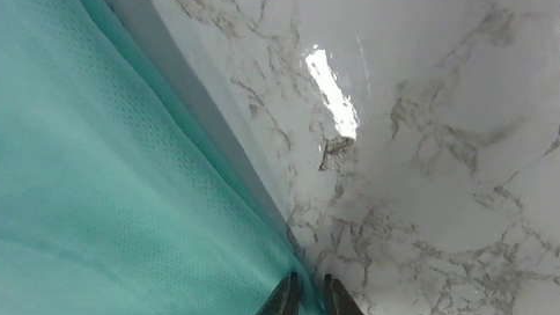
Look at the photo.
> how far left or right do the fingers have to go to be in line with the teal cloth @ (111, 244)
Round it.
left by 7 centimetres
> What is the distance between the camera and the teal cloth? Round it.
roughly 16 centimetres
